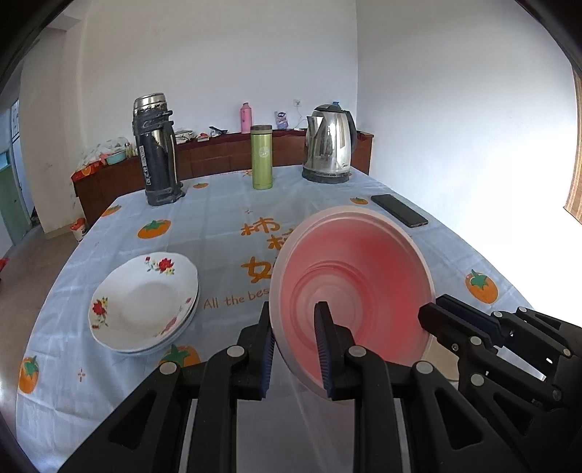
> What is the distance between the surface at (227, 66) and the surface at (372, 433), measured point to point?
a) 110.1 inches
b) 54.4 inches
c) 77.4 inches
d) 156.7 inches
a
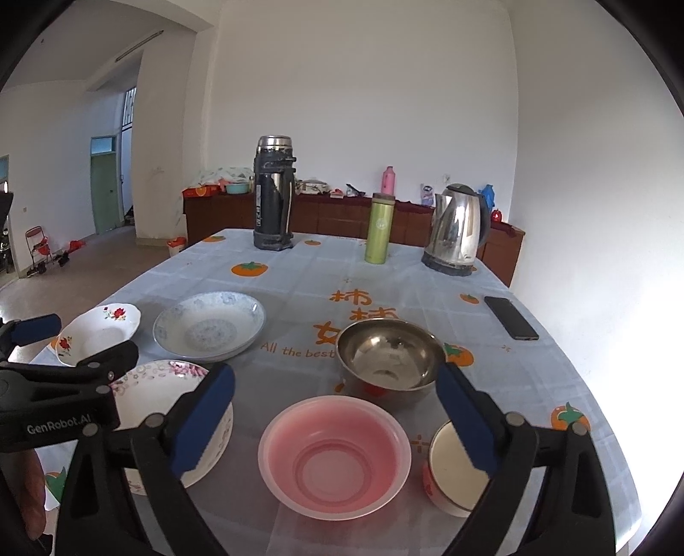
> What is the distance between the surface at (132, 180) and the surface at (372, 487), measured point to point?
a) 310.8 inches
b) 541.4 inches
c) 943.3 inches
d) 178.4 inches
d
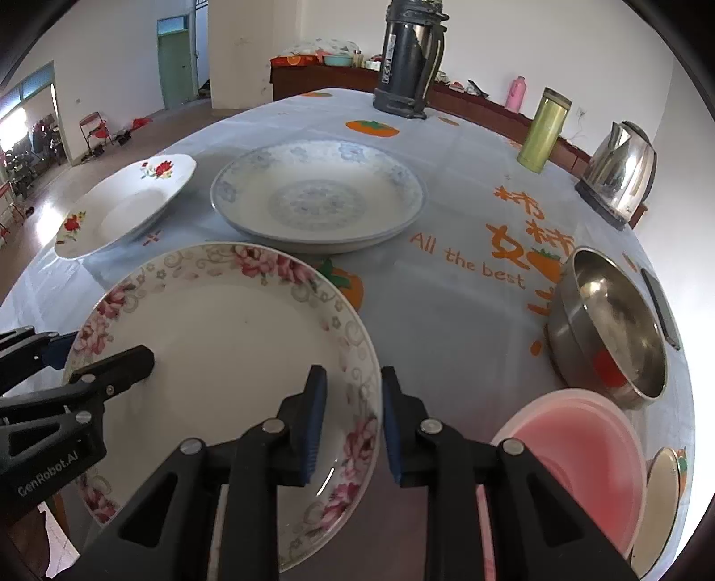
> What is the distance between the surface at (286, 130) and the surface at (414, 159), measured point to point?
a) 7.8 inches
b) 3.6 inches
a
